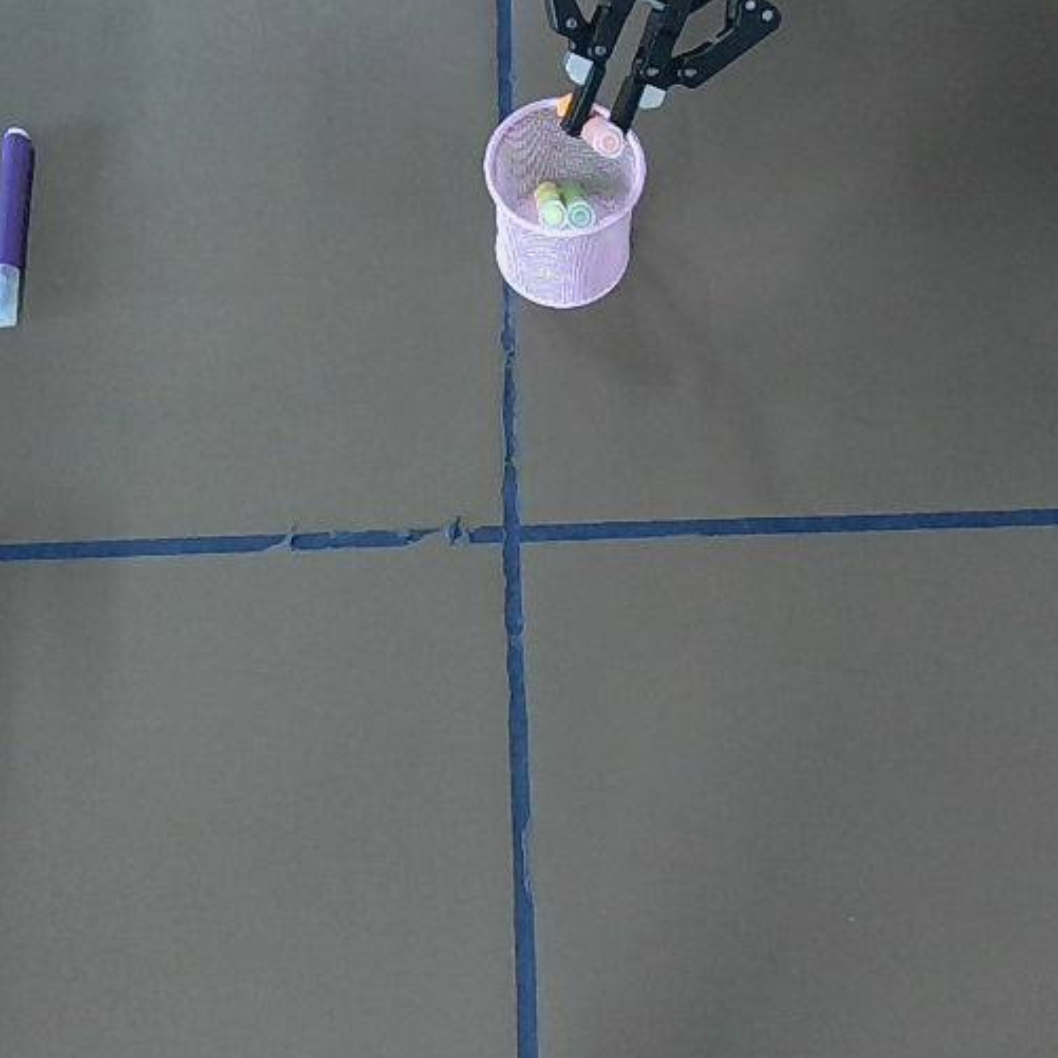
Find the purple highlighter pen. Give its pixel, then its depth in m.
(15, 174), 0.905 m
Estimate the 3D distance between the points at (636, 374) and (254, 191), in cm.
26.9
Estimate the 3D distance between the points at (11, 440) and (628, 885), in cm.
43.1
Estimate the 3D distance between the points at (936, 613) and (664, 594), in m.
0.155
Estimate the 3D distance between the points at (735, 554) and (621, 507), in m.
0.071
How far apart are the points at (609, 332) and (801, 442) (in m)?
0.133
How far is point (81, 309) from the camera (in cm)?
88.0
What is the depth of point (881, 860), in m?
0.770
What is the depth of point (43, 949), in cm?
73.6
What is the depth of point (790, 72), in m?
0.972
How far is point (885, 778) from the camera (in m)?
0.787
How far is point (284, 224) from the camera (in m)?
0.913
